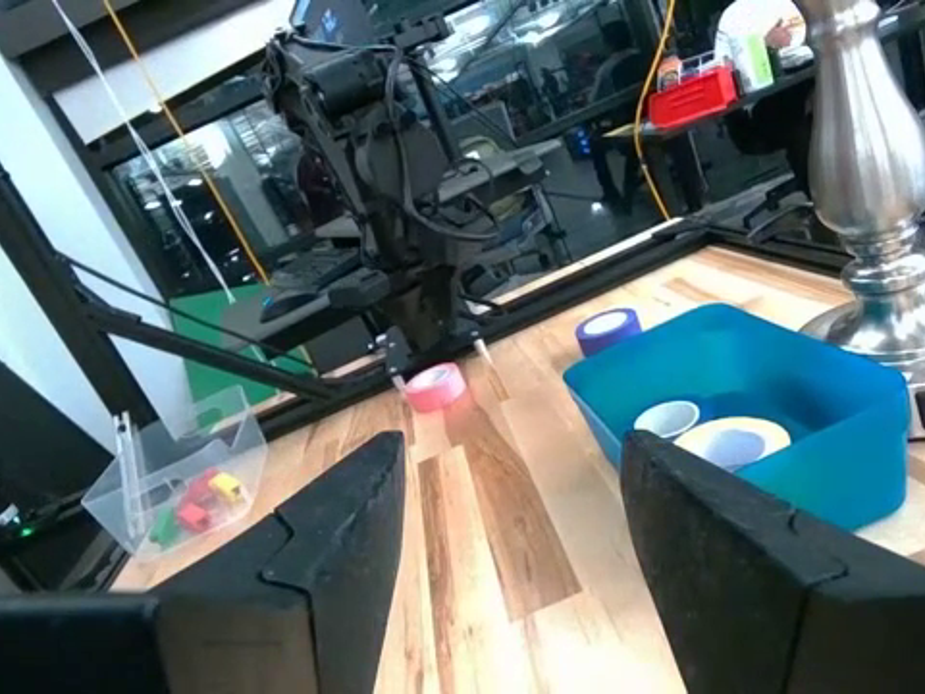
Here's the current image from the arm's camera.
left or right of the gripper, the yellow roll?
right
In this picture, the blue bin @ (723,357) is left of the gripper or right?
right
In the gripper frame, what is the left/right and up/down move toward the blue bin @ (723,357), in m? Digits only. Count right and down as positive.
(0.175, 0.107)
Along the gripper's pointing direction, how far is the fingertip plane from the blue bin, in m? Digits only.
0.325
